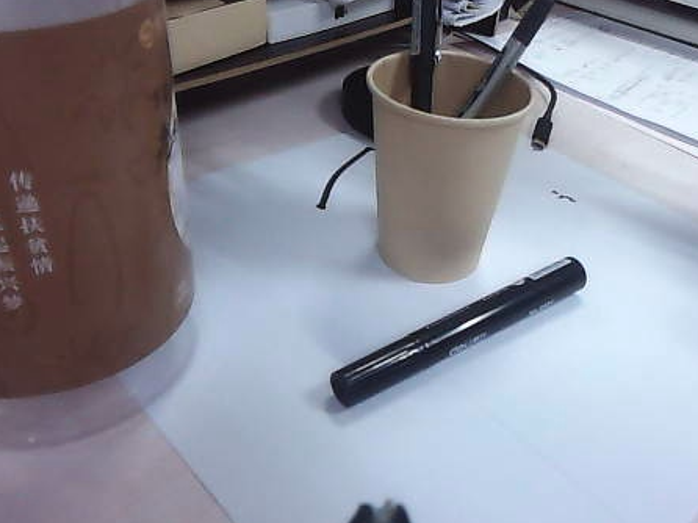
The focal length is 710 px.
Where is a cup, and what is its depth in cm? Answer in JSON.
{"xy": [443, 163], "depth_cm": 29.4}
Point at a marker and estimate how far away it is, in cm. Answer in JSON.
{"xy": [438, 340], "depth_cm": 29.6}
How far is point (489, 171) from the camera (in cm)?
30.3
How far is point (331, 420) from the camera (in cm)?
27.0
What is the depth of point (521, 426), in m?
0.281
